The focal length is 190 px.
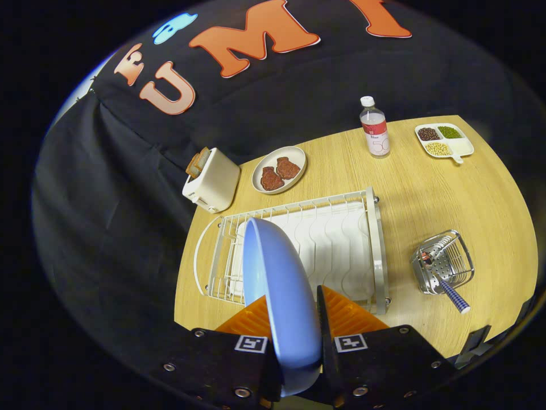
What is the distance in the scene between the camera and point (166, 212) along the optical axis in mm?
902

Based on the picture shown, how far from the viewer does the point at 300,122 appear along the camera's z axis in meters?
0.605

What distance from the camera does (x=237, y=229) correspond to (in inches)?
21.16

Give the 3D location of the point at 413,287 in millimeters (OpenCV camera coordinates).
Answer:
(234, 163, 221)

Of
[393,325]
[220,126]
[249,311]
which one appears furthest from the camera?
[220,126]

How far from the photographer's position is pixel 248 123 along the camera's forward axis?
66.0 cm

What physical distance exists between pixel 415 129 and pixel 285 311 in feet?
1.870

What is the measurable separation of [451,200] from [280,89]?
595mm

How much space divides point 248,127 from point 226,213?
15.32 inches

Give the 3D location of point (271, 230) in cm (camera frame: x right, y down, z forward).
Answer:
(-0.1, 2.1, 13.4)

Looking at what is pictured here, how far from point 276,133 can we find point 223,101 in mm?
259

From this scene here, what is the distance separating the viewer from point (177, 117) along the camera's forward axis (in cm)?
66.2

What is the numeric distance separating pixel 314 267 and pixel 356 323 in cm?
28.9

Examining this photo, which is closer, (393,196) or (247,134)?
(393,196)

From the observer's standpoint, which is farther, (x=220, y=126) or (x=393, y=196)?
(x=220, y=126)

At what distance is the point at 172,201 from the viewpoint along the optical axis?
914 mm

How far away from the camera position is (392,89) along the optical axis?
37.5 cm

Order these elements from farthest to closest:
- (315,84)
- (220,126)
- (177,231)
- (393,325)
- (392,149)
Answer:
(177,231), (220,126), (315,84), (392,149), (393,325)

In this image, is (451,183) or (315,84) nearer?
(451,183)

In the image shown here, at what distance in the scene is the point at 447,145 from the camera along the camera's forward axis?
286 mm

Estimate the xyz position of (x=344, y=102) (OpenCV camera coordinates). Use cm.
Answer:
(21.3, -38.5, 48.2)

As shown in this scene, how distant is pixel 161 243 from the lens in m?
0.863

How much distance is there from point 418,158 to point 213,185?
0.591 meters
